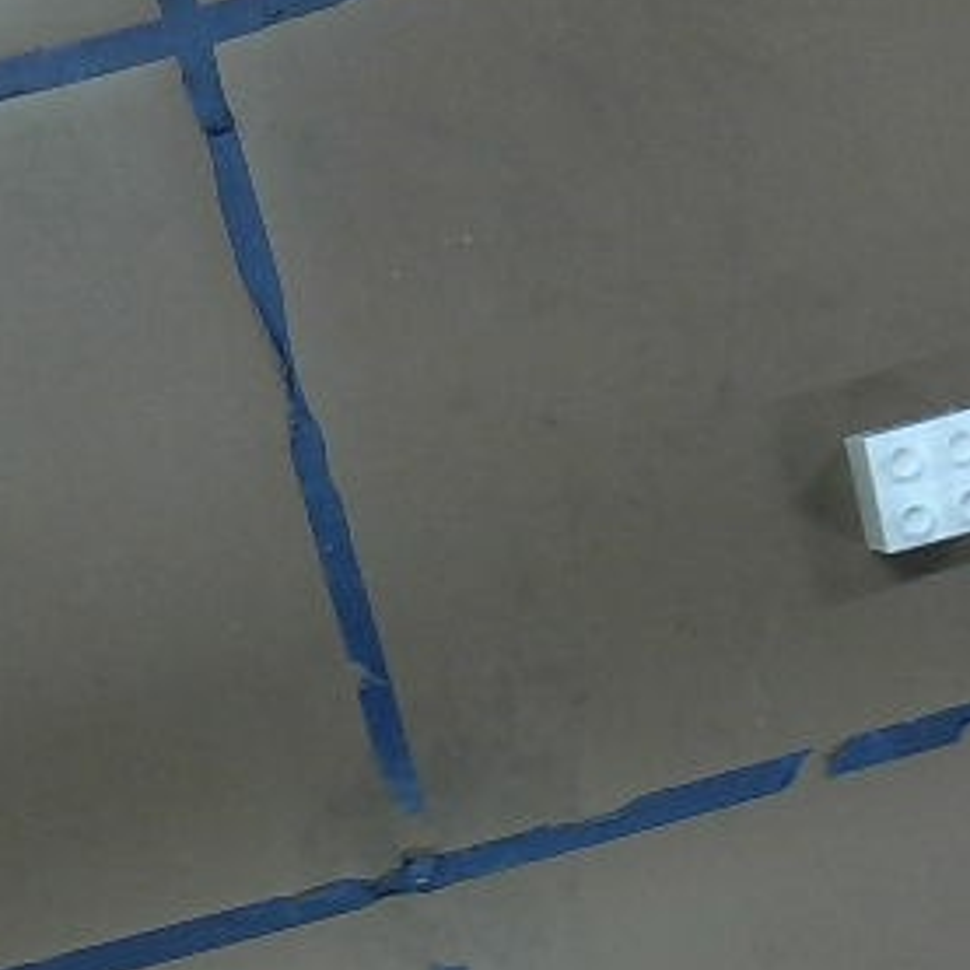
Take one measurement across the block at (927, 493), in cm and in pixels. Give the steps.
Actual span: about 3.2 cm
Opposite edges: (912, 424), (938, 540)
Apparent span = sqrt((938 - 912)^2 + (540 - 424)^2) = 119 px
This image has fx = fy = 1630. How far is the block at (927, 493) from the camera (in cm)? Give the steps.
Depth = focal length * actual span / apparent span = 1630 * 3.2 / 119 = 43.8 cm
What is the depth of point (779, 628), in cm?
45.9
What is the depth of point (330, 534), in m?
0.451
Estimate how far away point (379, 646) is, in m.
0.457
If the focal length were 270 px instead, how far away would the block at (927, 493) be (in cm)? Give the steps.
Depth = focal length * actual span / apparent span = 270 * 3.2 / 119 = 7.3 cm
